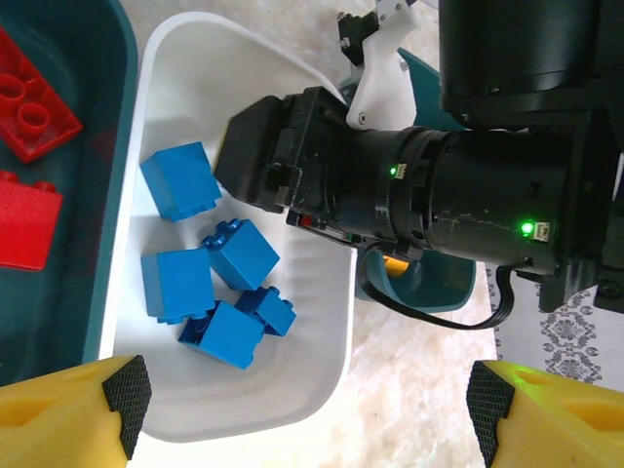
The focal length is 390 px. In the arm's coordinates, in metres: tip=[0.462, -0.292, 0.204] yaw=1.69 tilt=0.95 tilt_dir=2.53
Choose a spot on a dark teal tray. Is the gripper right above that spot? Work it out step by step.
Dark teal tray: at (79, 43)
Spot straight below the gripper: (98, 337)
Error right in the image ≈ -0.035 m
Error up in the image ≈ 0.158 m
Image right, in the arm's axes = (cos(yaw), sin(yaw)) = (cos(1.69), sin(1.69)) = (-0.119, 0.993)
Image up, in the arm's axes = (-sin(yaw), cos(yaw)) = (-0.993, -0.119)
Move = error right × image right + error up × image up = -0.035 × (-0.119, 0.993) + 0.158 × (-0.993, -0.119) = (-0.153, -0.054) m
New position = tip + move = (0.462, -0.292) + (-0.153, -0.054) = (0.309, -0.346) m
Distance to move = √((-0.153)² + (-0.054)²) = 0.162 m
Lined up (within 0.02 m)? 0.162 ≥ 0.02, so no
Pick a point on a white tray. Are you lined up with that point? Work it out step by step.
White tray: at (209, 67)
Spot straight below the gripper: (98, 337)
Error right in the image ≈ 0.047 m
Error up in the image ≈ 0.187 m
Image right, in the arm's axes = (cos(yaw), sin(yaw)) = (cos(1.69), sin(1.69)) = (-0.119, 0.993)
Image up, in the arm's axes = (-sin(yaw), cos(yaw)) = (-0.993, -0.119)
Move = error right × image right + error up × image up = 0.047 × (-0.119, 0.993) + 0.187 × (-0.993, -0.119) = (-0.191, 0.024) m
New position = tip + move = (0.462, -0.292) + (-0.191, 0.024) = (0.271, -0.268) m
Distance to move = √((-0.191)² + 0.024²) = 0.193 m
Lined up (within 0.02 m)? 0.193 ≥ 0.02, so no
